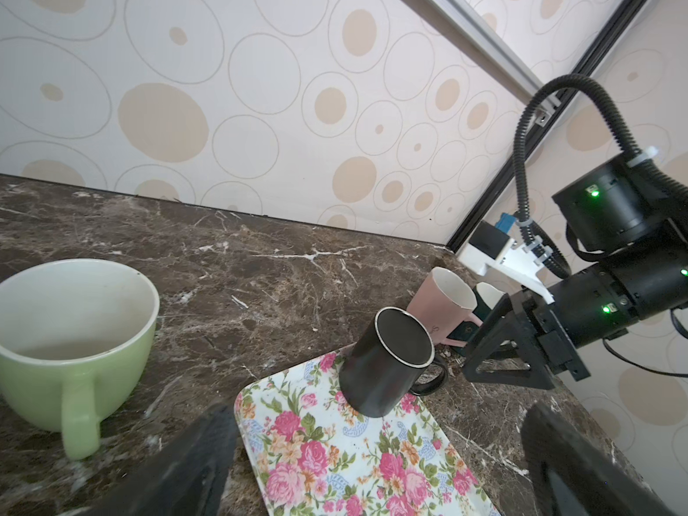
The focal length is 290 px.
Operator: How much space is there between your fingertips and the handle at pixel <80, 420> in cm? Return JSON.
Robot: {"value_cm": 18.3}
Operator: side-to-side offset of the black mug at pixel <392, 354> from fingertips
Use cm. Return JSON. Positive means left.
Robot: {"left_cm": -1.7}
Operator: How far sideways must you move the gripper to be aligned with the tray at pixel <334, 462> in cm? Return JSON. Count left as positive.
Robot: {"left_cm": 4.2}
